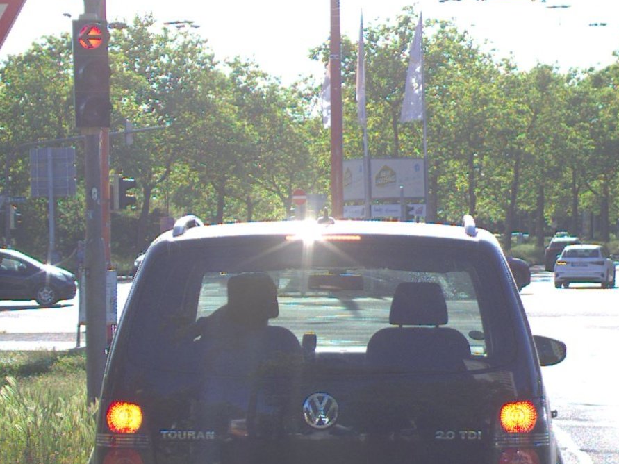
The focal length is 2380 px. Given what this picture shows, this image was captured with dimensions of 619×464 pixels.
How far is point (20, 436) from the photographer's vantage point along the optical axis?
1355 cm

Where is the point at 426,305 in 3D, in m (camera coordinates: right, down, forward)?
(0.40, 0.25, 8.14)

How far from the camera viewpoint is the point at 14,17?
575 inches

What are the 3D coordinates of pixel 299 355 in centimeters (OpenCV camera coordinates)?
(-4, 51, 989)

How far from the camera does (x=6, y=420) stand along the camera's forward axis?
14.0 m

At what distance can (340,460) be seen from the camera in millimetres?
8056

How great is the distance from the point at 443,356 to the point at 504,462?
408 mm

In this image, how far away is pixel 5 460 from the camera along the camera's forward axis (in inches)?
542

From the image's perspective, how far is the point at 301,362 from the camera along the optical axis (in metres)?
9.75

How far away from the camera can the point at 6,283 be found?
61.2 metres

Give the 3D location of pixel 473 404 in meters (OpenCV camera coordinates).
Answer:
(0.55, 0.57, 7.97)

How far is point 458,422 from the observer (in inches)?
315

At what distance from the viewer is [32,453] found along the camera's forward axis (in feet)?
44.7
